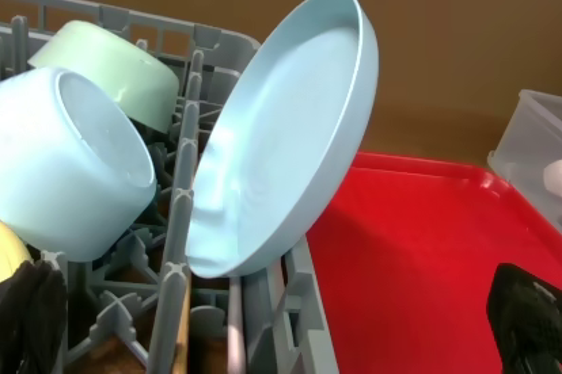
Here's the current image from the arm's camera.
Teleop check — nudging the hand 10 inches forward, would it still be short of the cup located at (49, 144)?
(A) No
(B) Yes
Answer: A
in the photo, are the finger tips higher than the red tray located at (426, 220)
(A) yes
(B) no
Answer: B
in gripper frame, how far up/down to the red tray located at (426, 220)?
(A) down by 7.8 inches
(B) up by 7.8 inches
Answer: A
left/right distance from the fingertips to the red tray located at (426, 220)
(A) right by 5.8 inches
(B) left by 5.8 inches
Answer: A
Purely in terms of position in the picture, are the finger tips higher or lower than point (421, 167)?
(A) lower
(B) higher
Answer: A
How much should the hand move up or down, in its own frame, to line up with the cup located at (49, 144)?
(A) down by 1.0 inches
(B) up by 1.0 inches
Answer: A
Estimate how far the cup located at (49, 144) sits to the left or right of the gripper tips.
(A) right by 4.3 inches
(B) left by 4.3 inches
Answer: B
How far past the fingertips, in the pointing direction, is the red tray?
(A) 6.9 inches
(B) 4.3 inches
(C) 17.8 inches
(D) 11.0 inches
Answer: D
